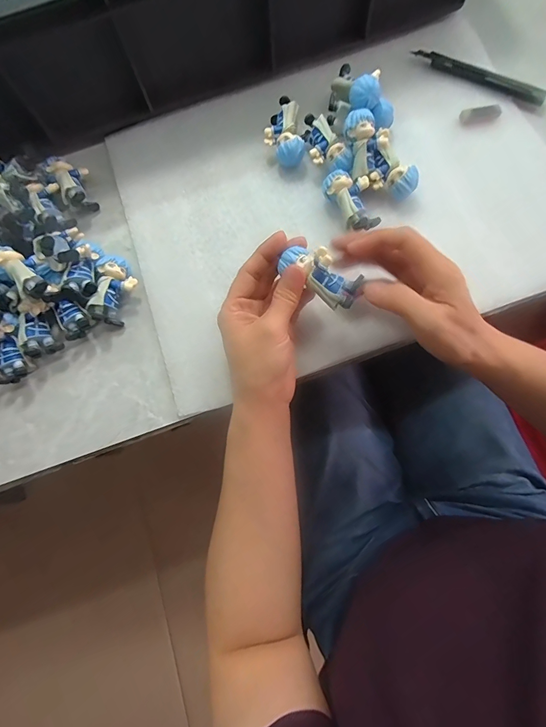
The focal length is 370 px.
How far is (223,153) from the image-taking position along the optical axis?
37.7cm

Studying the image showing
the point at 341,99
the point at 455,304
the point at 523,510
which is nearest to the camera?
the point at 455,304

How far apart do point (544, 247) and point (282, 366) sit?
0.898ft

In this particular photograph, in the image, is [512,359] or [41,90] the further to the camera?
[41,90]

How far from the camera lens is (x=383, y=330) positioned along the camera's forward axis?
31.9 centimetres

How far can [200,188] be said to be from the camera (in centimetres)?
36.8

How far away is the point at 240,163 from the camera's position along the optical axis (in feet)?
1.221

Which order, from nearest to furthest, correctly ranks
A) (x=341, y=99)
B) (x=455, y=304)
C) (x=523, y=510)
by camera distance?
(x=455, y=304) < (x=341, y=99) < (x=523, y=510)

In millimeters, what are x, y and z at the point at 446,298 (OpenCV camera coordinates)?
(118, -44, 251)

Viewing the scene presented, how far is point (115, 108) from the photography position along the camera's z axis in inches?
14.82

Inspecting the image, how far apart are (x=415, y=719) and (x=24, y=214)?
0.450 m

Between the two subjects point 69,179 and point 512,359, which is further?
point 69,179

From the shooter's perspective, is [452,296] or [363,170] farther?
[363,170]

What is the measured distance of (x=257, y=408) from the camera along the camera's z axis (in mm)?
266

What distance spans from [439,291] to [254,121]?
0.276 m

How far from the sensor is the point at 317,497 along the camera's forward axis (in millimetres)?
431

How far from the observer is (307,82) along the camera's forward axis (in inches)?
15.30

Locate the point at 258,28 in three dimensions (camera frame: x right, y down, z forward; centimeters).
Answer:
(-1.3, -32.2, 35.4)

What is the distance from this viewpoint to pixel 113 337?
338 mm

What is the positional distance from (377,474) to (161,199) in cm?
39.8

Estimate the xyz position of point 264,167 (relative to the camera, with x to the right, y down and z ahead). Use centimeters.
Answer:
(-0.8, -19.6, 36.9)

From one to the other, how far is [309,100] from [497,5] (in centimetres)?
26.6

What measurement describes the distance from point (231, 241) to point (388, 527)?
14.29 inches
